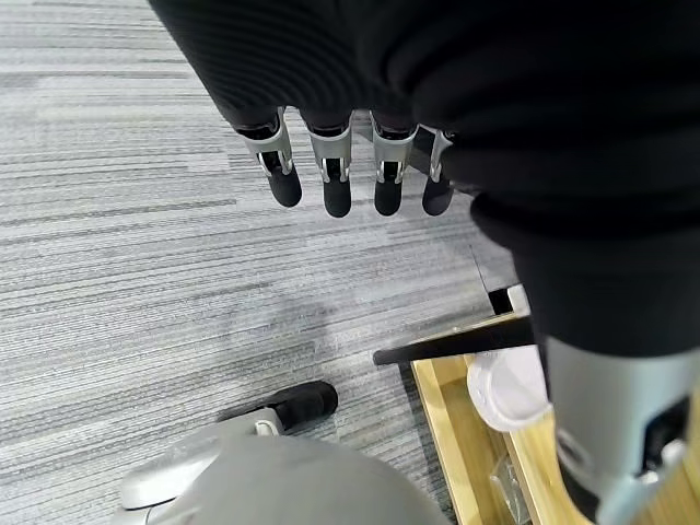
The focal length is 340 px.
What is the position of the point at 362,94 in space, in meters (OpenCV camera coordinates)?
(0.001, -0.045, 0.082)

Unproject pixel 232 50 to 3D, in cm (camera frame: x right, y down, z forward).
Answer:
(-2.7, -4.9, 7.3)

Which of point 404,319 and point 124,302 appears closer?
point 124,302

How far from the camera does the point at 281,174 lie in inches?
6.55

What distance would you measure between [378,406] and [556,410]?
56.9 cm

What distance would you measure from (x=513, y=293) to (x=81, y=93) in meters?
0.898

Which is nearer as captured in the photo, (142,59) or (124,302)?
(124,302)

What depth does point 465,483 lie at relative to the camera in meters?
0.498

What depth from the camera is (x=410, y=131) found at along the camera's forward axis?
0.155 meters

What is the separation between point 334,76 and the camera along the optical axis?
3.01 inches

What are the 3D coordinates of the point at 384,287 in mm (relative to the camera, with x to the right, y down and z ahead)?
(53, 10, 673)

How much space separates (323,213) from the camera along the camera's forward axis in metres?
0.679

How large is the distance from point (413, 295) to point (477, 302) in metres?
0.149

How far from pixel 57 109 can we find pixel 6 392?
0.468 meters

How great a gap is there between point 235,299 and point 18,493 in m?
0.383

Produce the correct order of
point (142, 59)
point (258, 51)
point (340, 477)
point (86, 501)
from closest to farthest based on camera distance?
point (258, 51), point (340, 477), point (86, 501), point (142, 59)

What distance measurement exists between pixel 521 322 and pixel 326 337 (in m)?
0.399

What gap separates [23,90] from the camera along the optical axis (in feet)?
1.903

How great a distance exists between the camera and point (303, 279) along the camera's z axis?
0.629 m

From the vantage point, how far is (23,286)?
0.514m

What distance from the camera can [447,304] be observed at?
27.75 inches

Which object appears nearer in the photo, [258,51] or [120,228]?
[258,51]

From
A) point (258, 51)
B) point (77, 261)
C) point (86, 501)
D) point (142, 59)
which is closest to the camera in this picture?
point (258, 51)
